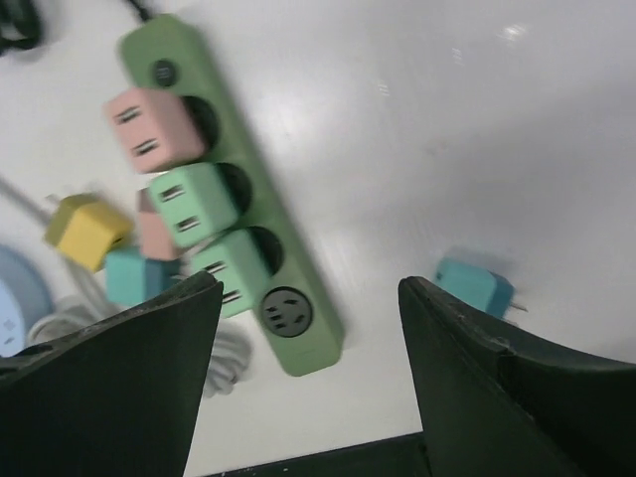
If the teal plug drifted to the right in the image and the green power strip didn't move, would the two get closer horizontally? Answer in JSON. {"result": "no"}
If you rotated the image a full 360 degrees, which side of the green power strip would the teal plug be on, left or right? Answer in JSON. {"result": "right"}
